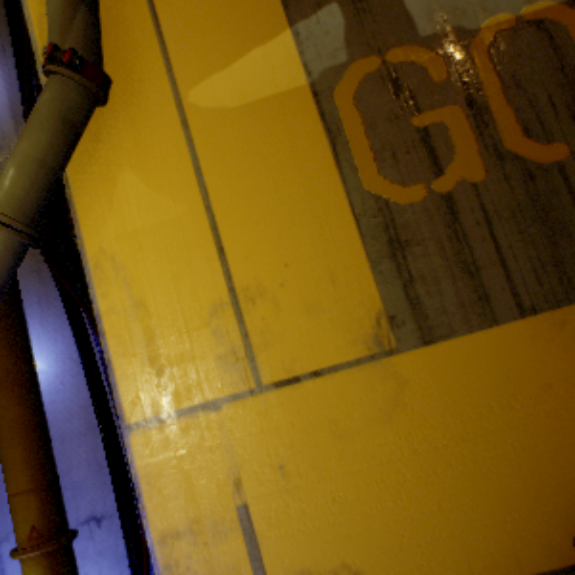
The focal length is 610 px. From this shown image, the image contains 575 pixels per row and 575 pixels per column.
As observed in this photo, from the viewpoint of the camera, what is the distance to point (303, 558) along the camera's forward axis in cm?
274

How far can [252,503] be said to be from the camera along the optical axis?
278cm

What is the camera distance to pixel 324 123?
3.03 meters

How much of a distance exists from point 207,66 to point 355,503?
2.23 m

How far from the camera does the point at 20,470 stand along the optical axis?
113 inches

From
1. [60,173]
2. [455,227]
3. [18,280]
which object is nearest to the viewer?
[60,173]

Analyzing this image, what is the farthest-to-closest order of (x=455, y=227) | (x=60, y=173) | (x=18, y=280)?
1. (x=18, y=280)
2. (x=455, y=227)
3. (x=60, y=173)

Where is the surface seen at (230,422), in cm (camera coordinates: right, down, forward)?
(-28, 62, 284)

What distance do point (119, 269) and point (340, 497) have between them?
1.48 metres

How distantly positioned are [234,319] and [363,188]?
88cm

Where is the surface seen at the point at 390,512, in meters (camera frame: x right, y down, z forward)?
(0.43, 0.98, 2.76)

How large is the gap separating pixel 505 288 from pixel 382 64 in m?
1.24

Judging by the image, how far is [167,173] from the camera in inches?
119

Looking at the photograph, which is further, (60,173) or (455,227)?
(455,227)

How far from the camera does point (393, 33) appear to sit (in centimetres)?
309

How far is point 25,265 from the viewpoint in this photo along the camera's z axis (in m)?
3.44

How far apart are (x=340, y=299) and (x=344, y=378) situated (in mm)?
361

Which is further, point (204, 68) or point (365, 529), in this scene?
point (204, 68)

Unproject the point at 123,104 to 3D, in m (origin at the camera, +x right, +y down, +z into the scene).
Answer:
(-0.86, -0.95, 3.09)

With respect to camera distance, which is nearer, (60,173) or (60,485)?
(60,173)

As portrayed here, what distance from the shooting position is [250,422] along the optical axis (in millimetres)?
2836

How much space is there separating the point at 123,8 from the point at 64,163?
1025 mm

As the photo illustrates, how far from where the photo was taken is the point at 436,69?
3.05 m
